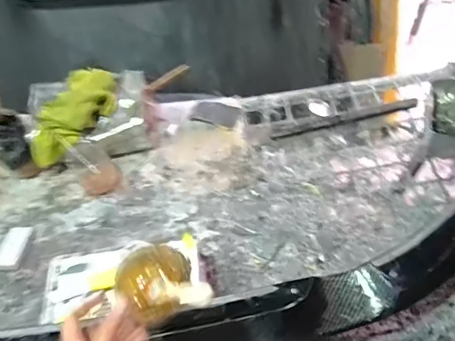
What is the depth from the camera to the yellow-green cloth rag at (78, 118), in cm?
84.9
